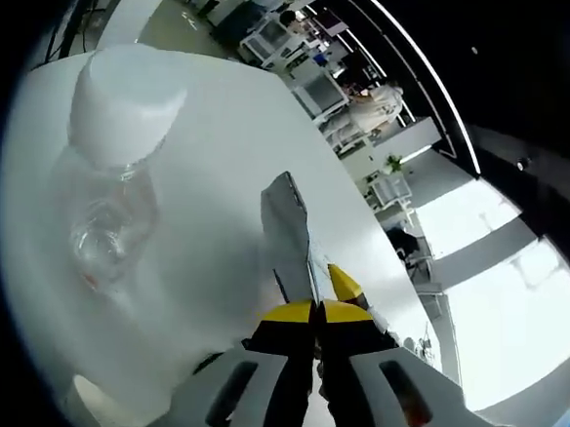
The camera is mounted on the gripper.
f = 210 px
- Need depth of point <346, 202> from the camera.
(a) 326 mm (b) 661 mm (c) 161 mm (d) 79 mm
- b
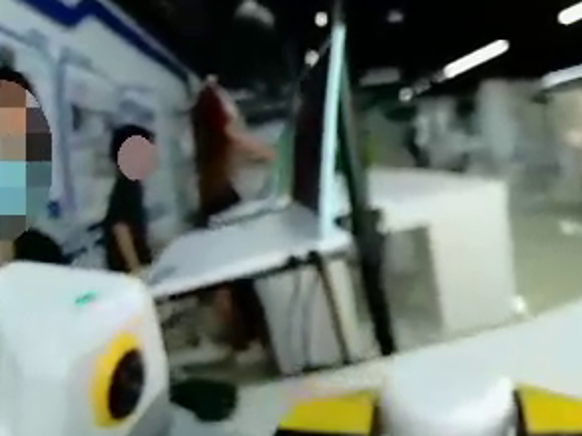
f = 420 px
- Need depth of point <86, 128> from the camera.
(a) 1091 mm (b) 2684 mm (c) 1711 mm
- b
